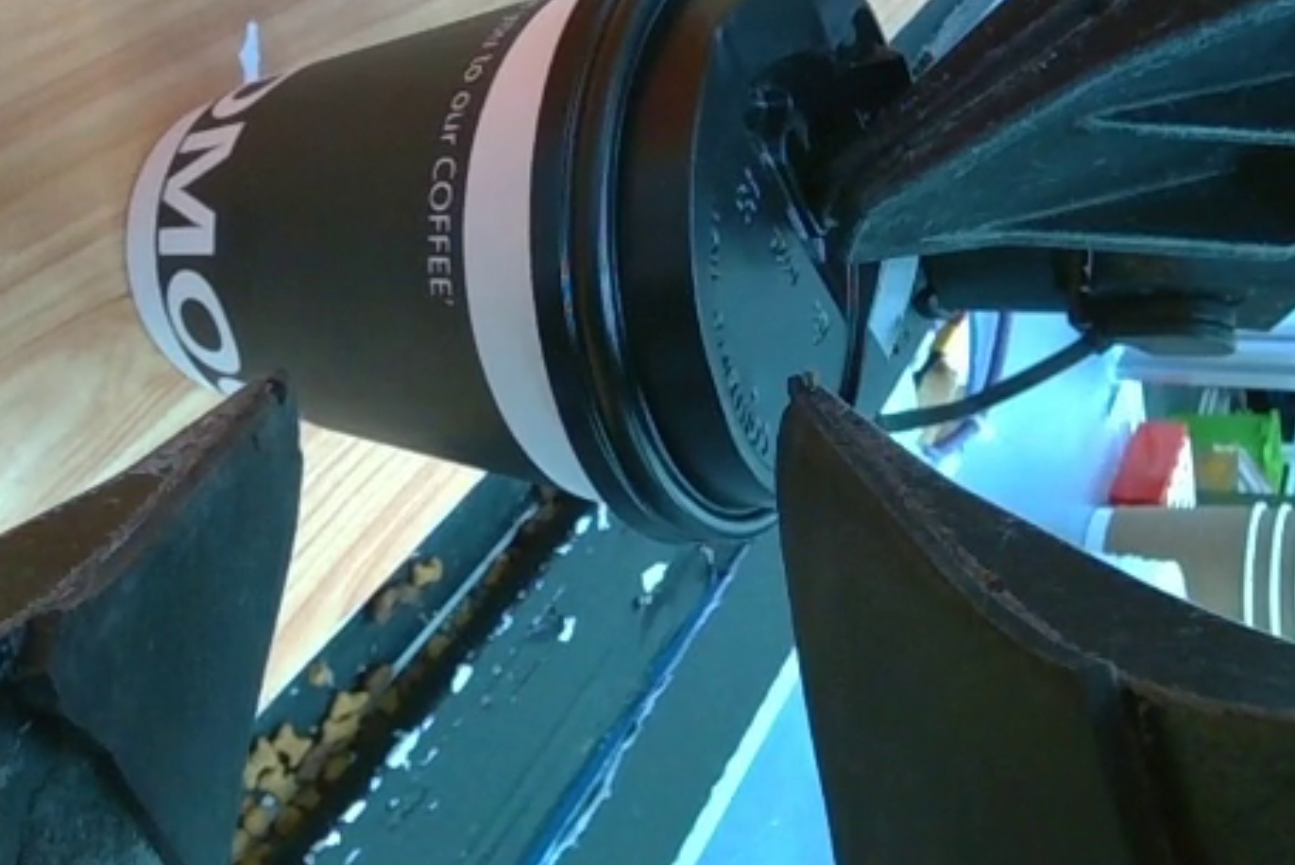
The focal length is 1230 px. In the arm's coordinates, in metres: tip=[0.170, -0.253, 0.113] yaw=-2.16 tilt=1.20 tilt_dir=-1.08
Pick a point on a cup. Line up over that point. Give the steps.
Cup: at (463, 225)
Spot straight below the gripper: (538, 407)
Error right in the image ~ -0.001 m
Error up in the image ~ 0.022 m
Image right, in the arm's axes = (cos(yaw), sin(yaw)) = (cos(-2.16), sin(-2.16)) = (-0.556, -0.831)
Image up, in the arm's axes = (-sin(yaw), cos(yaw)) = (0.831, -0.556)
Move = error right * image right + error up * image up = -0.001 * (-0.556, -0.831) + 0.022 * (0.831, -0.556) = (0.019, -0.011) m
New position = tip + move = (0.170, -0.253) + (0.019, -0.011) = (0.189, -0.264) m
Length of the move = sqrt(0.019**2 + (-0.011)**2) = 0.022 m
Lined up before moving (within 0.02 m)? 0.022 >= 0.02, so no
